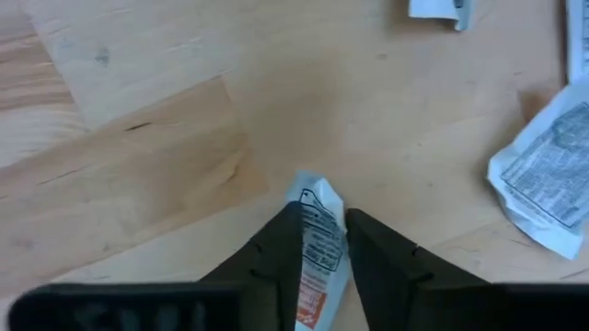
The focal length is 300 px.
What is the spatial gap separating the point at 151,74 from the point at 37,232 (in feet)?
0.236

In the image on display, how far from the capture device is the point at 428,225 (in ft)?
0.359

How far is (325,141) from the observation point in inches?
4.02

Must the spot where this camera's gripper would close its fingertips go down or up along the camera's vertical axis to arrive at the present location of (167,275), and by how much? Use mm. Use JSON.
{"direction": "down", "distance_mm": 21}

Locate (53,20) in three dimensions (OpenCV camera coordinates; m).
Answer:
(-0.076, -0.046, 0.092)

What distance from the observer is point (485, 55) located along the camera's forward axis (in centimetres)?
9.7

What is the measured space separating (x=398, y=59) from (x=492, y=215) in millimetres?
67

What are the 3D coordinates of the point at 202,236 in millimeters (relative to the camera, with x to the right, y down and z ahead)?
(-35, 25, 108)

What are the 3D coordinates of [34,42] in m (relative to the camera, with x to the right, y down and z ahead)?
(-0.083, -0.040, 0.093)

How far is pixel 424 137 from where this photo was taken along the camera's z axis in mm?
102

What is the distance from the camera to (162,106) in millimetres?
98

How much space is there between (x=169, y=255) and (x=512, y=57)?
5.40 inches

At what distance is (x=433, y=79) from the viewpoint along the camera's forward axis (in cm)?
9.8

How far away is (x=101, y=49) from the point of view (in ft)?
0.308

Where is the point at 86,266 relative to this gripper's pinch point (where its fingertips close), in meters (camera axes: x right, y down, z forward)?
(-0.089, 0.017, 0.000)

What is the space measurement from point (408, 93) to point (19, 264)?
152 mm

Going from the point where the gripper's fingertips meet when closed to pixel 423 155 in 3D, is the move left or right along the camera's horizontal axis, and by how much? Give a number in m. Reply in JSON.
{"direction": "right", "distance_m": 0.034}

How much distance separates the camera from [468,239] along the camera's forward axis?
11.1 cm

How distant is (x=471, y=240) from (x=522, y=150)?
3.7 centimetres

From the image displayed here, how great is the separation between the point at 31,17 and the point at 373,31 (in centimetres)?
10.6

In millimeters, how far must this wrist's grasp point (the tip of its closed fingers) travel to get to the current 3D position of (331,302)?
32

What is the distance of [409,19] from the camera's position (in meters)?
0.094
